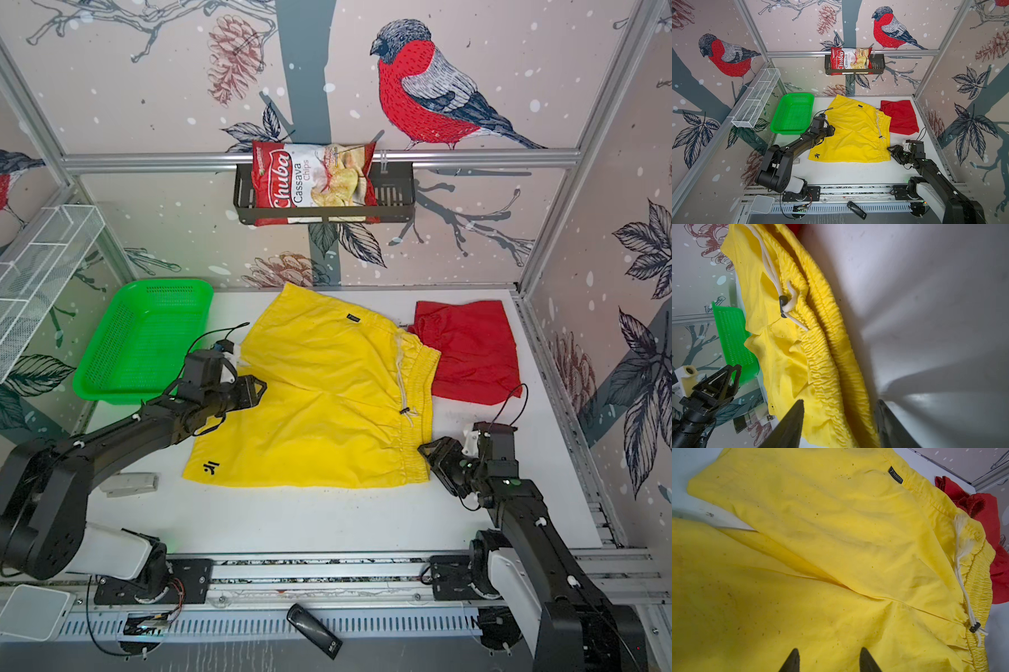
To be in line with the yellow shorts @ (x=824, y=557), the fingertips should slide three millimetres left.
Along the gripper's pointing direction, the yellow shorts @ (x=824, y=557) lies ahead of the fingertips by one hundred seven millimetres.
